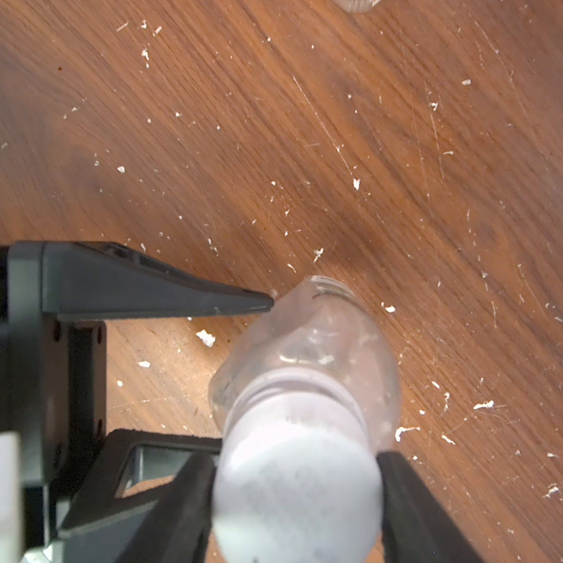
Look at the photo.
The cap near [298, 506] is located 1.7 centimetres from the end effector's fingertips.
